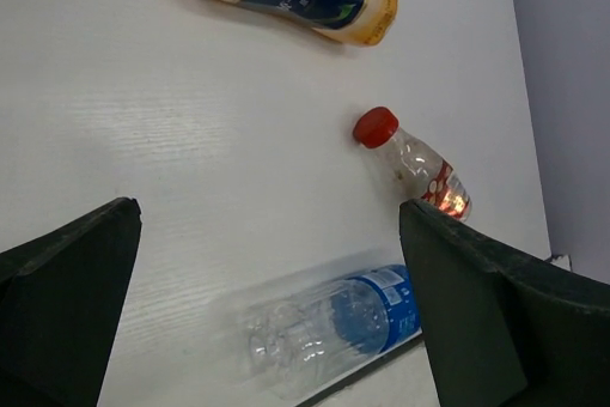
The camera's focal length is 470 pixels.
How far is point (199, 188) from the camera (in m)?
0.338
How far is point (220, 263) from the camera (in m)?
0.342
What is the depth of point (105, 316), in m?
0.122
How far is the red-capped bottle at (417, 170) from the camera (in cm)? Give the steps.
Actual size ≈ 15.2 cm
Opposite edges: (362, 115), (465, 218)
Apparent size = √((465 − 362)² + (218 − 115)²) = 146 px
Depth = focal length × actual size ÷ apparent size = 470 × 15.2 ÷ 146 = 48.9 cm
